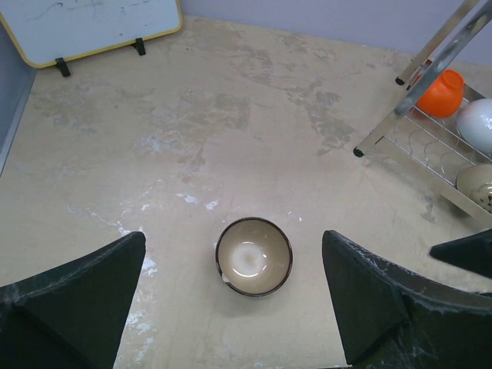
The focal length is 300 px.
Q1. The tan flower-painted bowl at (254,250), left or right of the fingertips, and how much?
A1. Right: 1.6 centimetres.

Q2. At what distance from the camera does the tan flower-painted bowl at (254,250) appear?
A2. Approximately 48.5 centimetres.

